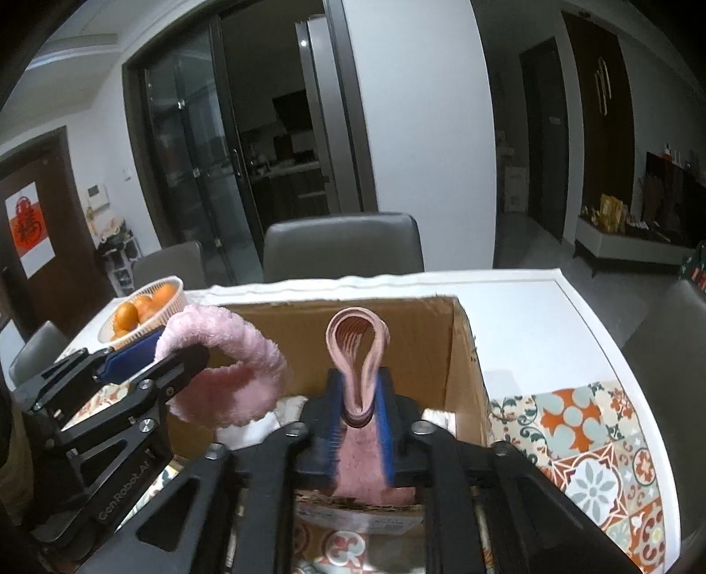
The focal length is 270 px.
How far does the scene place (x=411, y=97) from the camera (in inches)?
35.86

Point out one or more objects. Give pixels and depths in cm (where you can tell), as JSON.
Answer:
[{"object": "patterned tile cloth", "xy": [595, 463]}, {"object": "box", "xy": [468, 353], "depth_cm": 15.0}]

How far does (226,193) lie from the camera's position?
1425mm

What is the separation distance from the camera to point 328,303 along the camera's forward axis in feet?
0.699

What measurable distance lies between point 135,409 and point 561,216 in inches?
117.44

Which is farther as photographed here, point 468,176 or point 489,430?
point 468,176

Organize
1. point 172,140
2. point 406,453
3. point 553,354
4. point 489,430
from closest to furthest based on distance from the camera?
1. point 406,453
2. point 489,430
3. point 553,354
4. point 172,140

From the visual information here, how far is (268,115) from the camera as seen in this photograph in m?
2.685

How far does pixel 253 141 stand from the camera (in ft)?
9.861

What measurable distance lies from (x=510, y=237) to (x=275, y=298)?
249.5 centimetres

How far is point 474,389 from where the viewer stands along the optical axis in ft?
0.425

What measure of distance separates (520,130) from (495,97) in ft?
1.669

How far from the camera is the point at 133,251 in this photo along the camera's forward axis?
1.537 m

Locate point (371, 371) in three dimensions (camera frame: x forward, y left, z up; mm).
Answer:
(116, -7, -29)

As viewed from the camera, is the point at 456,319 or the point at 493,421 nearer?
the point at 456,319

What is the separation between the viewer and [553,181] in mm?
2025

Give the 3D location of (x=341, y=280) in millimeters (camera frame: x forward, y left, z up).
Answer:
(540, 30, 48)

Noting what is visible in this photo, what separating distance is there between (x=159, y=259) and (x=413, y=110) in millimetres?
1142
